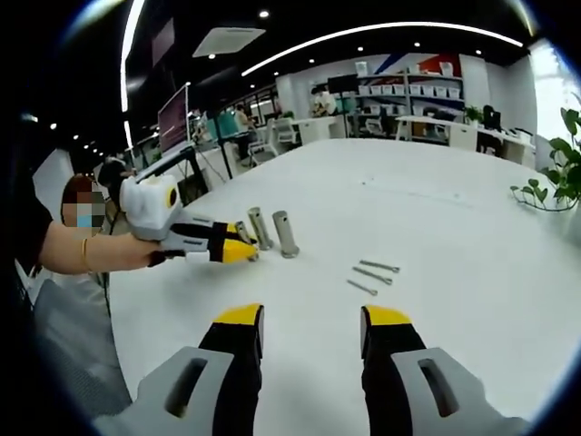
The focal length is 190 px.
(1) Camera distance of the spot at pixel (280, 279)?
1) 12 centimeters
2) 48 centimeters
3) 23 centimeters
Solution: 3)
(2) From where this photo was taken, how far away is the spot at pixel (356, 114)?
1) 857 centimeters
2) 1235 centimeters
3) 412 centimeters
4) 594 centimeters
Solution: 3)
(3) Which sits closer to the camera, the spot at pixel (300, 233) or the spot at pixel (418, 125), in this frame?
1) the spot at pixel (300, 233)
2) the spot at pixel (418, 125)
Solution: 1)
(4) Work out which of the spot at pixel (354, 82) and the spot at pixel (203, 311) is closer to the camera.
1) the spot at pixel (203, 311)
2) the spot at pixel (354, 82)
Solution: 1)
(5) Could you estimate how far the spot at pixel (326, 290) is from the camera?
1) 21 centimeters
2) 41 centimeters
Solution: 1)
